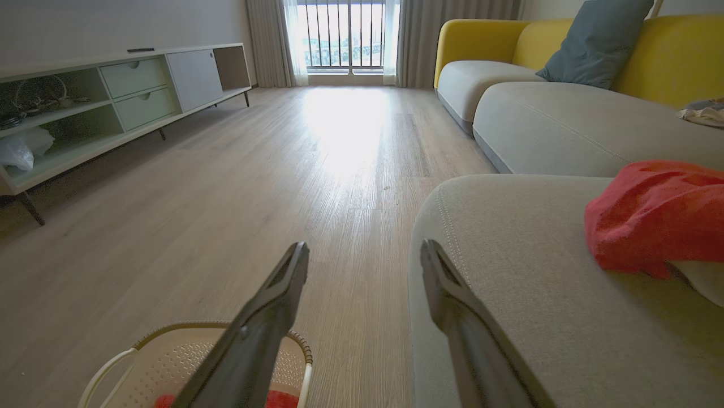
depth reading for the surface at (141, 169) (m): 1.37
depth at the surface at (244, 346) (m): 0.07
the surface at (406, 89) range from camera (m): 2.97
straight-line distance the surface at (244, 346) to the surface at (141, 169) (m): 1.70
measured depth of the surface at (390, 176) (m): 1.26
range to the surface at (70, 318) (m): 0.65
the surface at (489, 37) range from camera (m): 2.25
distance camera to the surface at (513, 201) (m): 0.39
